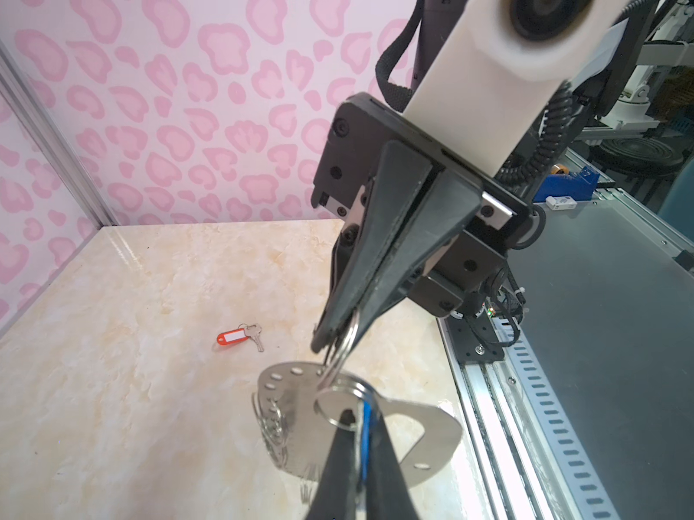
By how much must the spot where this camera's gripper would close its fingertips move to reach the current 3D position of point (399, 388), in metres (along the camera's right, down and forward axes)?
(0.071, 0.118, 0.312)

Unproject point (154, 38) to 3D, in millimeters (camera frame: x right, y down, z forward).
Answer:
(-333, -360, 520)

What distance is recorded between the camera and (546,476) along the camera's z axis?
32.9 centimetres

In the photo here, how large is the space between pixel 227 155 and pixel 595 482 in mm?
788

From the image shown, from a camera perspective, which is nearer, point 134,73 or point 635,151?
point 134,73

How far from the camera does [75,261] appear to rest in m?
0.610

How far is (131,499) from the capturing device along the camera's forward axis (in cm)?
33.3

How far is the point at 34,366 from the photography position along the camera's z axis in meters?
0.451

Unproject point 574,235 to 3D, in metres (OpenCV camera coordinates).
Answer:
(0.501, -0.050, 0.621)

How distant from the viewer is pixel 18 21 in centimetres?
49.6

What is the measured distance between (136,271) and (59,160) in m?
0.272

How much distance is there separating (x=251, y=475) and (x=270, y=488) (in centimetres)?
2.7

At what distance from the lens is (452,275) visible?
0.157 metres

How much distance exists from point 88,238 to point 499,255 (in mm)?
856

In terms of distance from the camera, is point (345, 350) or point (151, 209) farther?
point (151, 209)

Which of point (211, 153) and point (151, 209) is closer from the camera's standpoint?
point (211, 153)

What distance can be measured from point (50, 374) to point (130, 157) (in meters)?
0.419

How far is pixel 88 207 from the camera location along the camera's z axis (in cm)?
68.4

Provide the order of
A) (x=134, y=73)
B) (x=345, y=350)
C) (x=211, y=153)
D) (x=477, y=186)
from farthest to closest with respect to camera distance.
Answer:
1. (x=211, y=153)
2. (x=134, y=73)
3. (x=477, y=186)
4. (x=345, y=350)

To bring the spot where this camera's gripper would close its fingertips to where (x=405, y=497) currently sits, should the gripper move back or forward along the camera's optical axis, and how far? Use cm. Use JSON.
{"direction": "back", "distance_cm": 3.2}

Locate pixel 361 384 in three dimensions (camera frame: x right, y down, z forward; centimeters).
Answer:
(0.5, 3.7, 9.3)

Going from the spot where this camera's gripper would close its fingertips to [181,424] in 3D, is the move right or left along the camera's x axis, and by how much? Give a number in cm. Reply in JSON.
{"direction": "left", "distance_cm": 21.6}

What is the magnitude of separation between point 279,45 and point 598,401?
0.732 m

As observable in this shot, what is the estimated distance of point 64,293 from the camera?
1.814ft

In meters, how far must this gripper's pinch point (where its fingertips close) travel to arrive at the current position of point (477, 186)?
0.098

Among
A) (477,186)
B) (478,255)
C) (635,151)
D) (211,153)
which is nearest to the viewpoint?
(477,186)

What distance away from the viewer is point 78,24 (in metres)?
0.502
